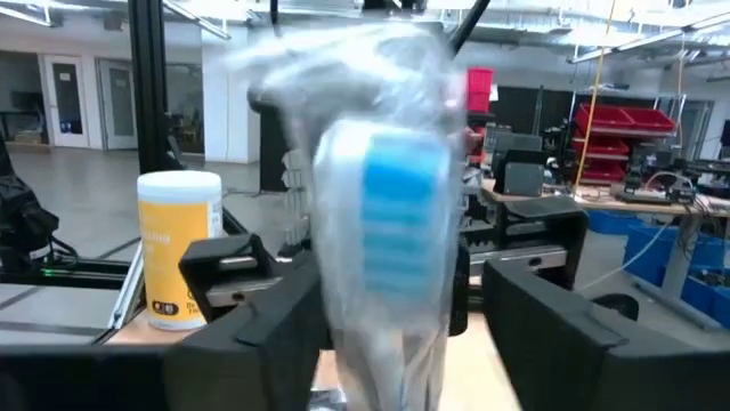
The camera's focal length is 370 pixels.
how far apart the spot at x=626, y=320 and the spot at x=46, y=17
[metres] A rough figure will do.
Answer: 6.55 m
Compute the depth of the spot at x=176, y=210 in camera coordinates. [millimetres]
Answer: 464 mm
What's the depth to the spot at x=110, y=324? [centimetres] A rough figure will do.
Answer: 50 cm
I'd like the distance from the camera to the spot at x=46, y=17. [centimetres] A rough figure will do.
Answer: 459 cm
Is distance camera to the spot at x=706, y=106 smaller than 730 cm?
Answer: yep
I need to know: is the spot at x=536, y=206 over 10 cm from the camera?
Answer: yep
